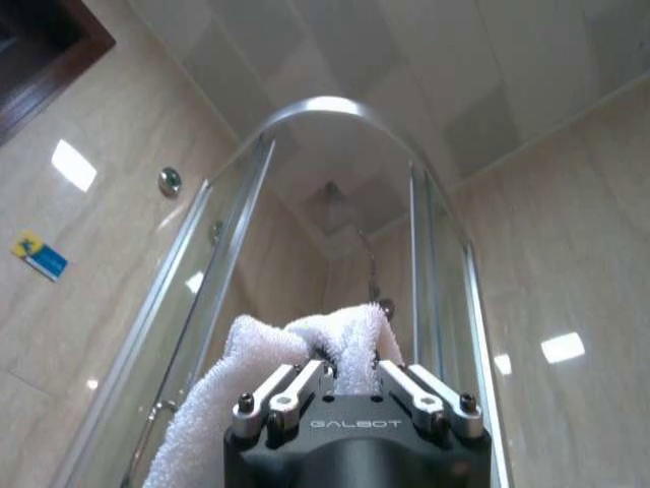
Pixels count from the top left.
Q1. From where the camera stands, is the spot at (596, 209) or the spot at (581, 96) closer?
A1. I'd say the spot at (596, 209).

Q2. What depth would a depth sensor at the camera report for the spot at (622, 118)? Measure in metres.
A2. It's about 1.24m away.

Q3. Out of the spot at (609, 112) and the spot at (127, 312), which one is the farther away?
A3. The spot at (609, 112) lies farther out.

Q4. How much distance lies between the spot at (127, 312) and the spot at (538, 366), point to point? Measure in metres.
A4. Around 1.31m.

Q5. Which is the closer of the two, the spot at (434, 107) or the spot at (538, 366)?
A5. The spot at (538, 366).

